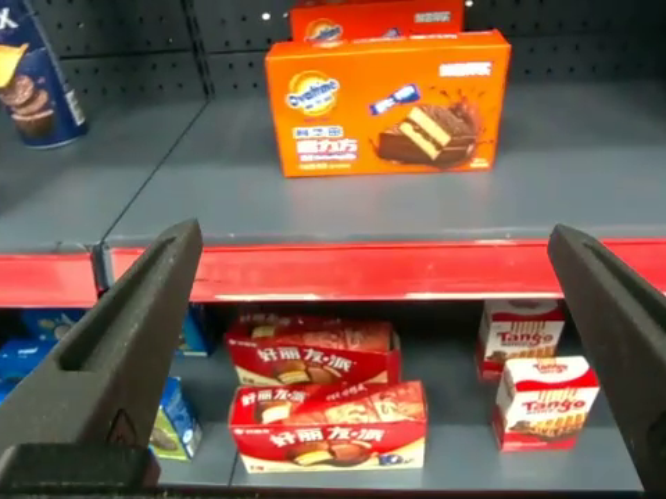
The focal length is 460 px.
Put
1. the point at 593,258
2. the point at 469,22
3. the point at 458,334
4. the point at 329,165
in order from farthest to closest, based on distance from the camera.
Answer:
the point at 458,334, the point at 469,22, the point at 329,165, the point at 593,258

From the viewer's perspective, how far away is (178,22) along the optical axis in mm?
522

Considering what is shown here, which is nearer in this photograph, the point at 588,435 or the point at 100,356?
the point at 100,356

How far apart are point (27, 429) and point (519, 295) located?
0.985 feet

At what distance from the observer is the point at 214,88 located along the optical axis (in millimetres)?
566

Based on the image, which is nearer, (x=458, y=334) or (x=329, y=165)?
(x=329, y=165)

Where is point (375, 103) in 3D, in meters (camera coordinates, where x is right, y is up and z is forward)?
(0.033, 0.113, 0.350)

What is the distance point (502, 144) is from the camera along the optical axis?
41.1cm

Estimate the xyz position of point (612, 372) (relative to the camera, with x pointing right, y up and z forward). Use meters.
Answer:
(0.058, -0.026, 0.092)

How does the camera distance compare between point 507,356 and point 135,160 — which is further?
point 507,356

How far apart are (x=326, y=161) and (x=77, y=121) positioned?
0.306m

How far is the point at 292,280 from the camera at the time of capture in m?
0.326

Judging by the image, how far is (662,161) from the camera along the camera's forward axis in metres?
0.364

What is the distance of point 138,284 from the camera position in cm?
9.7

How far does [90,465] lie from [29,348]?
0.716 meters

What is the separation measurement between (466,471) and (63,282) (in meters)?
0.512

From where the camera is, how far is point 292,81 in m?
0.347

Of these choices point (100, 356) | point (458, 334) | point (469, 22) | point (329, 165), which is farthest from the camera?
point (458, 334)

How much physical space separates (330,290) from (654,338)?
0.250 meters

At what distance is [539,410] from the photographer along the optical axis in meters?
0.535

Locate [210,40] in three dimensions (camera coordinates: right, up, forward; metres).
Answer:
(-0.143, 0.244, 0.532)

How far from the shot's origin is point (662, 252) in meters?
0.295

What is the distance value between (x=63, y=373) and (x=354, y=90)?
31.2cm
